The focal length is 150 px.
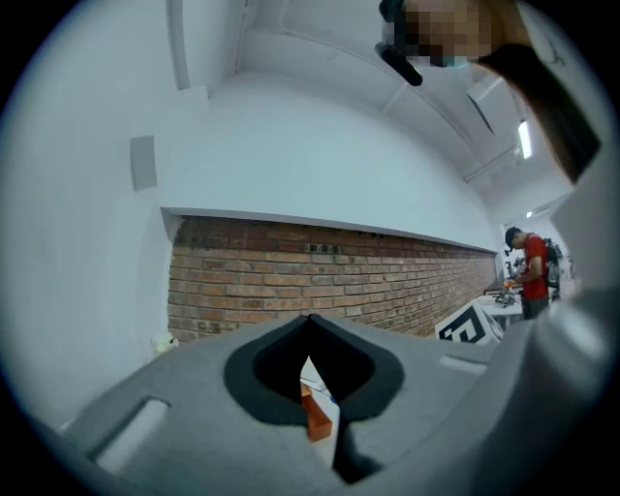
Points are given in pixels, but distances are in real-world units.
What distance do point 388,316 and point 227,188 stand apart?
3.824 ft

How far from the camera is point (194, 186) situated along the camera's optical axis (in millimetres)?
531

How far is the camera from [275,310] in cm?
65.5

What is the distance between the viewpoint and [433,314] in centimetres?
97.6

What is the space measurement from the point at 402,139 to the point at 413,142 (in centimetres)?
27.0

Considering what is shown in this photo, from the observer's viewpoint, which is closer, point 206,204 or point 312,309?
point 206,204

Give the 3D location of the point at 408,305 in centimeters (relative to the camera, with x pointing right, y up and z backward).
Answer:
(72.3, -43.8, -89.9)

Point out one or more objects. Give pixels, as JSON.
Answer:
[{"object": "box", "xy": [317, 421]}]

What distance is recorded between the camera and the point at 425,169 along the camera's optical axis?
1.247 m

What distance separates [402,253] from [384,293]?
358mm

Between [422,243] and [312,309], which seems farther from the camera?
[422,243]

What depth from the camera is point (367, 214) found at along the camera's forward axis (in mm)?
779

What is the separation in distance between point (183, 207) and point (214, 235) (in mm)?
200

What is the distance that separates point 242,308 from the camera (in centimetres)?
61.4

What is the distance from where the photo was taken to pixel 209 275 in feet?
1.983

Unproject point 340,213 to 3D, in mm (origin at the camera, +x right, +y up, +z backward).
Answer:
(161, 162, -722)

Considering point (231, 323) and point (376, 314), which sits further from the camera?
point (376, 314)

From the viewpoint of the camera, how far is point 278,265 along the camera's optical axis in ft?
2.345
